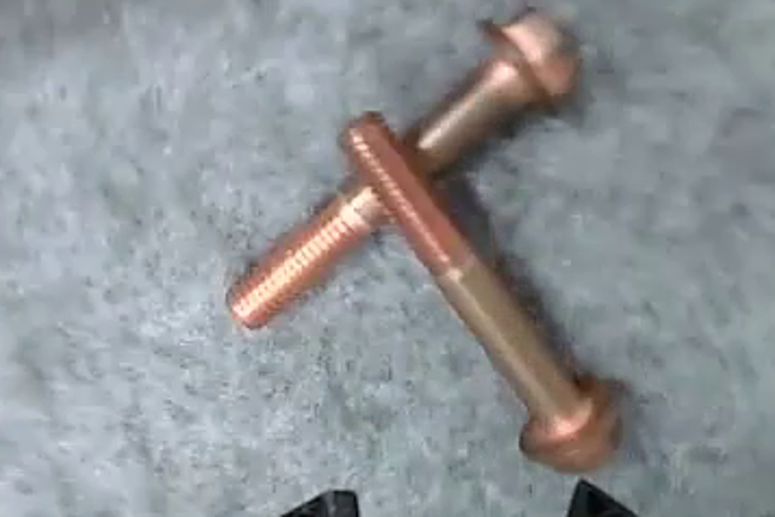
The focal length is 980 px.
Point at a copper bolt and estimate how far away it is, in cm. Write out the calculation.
Position in the image: (569, 431)
Endpoints: (357, 172), (604, 464)
Span in pixels = sqrt((604 - 357)**2 + (464 - 172)**2) = 382 px
Physical span ~ 7.0 cm
Depth = focal length * physical span / span in pixels = 980 * 7.0 / 382 = 18.0 cm
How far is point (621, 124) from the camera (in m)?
0.18
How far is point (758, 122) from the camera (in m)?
0.18
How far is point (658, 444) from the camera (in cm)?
19.3
